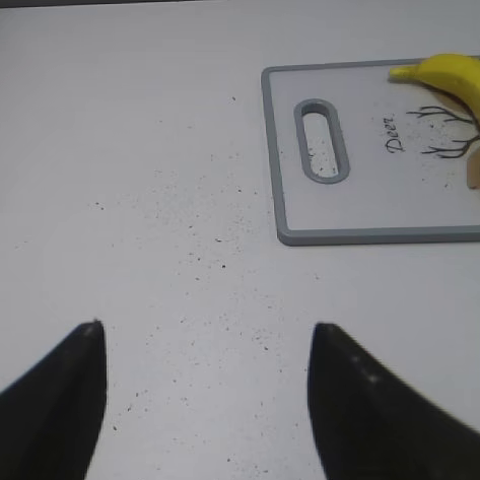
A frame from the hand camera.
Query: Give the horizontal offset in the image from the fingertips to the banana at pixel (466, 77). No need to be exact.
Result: 9 in to the right or so.
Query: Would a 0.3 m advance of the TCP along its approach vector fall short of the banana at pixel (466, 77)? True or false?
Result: True.
